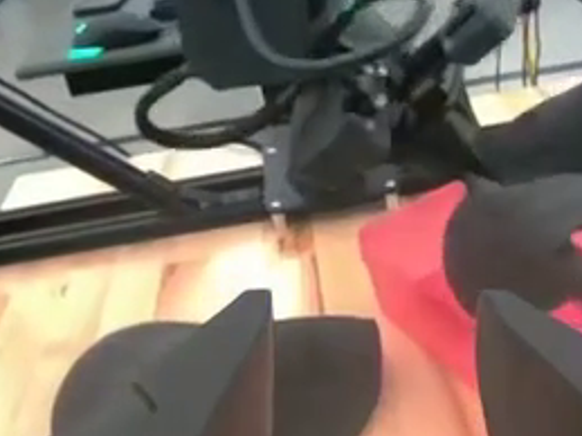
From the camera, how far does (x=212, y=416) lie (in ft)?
0.214

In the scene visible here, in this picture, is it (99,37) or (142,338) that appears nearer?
(142,338)

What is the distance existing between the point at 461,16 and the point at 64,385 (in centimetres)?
36.1

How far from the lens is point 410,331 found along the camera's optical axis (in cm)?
52.8

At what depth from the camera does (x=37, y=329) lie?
61.8 cm

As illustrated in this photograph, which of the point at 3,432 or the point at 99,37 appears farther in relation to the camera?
the point at 99,37

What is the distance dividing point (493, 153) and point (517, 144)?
16mm

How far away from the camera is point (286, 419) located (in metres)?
0.480

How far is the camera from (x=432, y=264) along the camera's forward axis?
0.503m

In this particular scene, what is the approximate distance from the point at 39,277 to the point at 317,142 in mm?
408

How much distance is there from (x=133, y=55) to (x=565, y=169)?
0.726 metres

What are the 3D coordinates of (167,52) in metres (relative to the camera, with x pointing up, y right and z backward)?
(0.225, -0.167, -0.980)

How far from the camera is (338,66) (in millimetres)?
363

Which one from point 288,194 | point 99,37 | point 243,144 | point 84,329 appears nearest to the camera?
point 84,329

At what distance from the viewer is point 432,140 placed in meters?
0.410

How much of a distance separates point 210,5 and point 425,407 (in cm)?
29.6

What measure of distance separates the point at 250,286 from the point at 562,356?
1.777 ft

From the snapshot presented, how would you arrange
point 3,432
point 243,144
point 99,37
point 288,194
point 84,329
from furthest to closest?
point 99,37 > point 243,144 > point 288,194 > point 84,329 > point 3,432

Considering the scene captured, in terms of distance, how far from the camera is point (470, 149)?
411 millimetres

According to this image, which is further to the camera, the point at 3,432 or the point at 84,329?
the point at 84,329

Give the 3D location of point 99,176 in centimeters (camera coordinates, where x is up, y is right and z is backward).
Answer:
(3.9, -17.7, -67.7)

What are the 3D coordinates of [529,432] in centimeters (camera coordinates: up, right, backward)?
(-2.5, 2.8, -8.5)

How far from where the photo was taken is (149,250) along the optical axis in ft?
2.249
